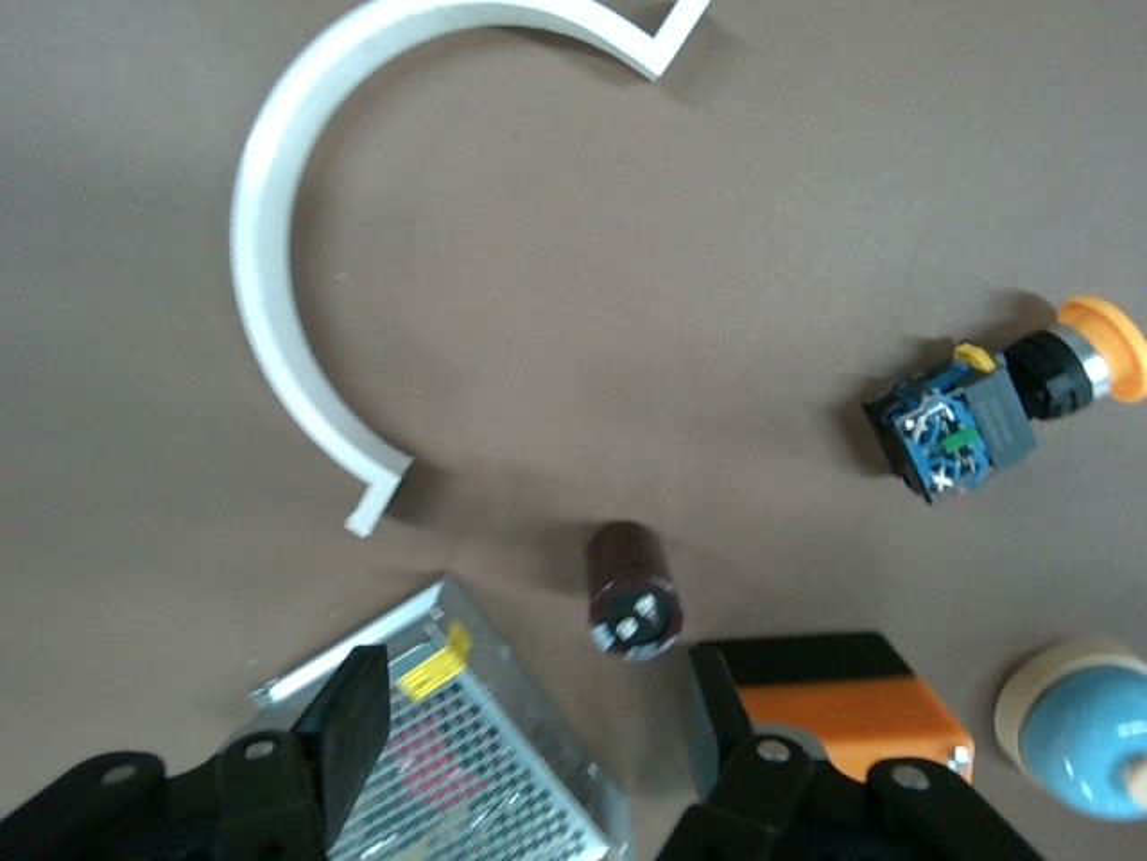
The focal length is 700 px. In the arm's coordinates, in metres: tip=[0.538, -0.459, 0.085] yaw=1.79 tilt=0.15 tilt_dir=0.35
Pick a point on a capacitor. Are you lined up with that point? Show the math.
Capacitor: at (635, 601)
Going straight down, the gripper lands at: (545, 549)
Error right in the image ≈ 0.027 m
Error up in the image ≈ 0.003 m
Image right, in the arm's axes = (cos(yaw), sin(yaw)) = (cos(1.79), sin(1.79)) = (-0.217, 0.976)
Image up, in the arm's axes = (-sin(yaw), cos(yaw)) = (-0.976, -0.217)
Move = error right × image right + error up × image up = 0.027 × (-0.217, 0.976) + 0.003 × (-0.976, -0.217) = (-0.009, 0.026) m
Goal = tip + move = (0.538, -0.459) + (-0.009, 0.026) = (0.529, -0.433) m
Distance to move = √((-0.009)² + 0.026²) = 0.028 m
Lined up (within 0.02 m)? 0.028 ≥ 0.02, so no
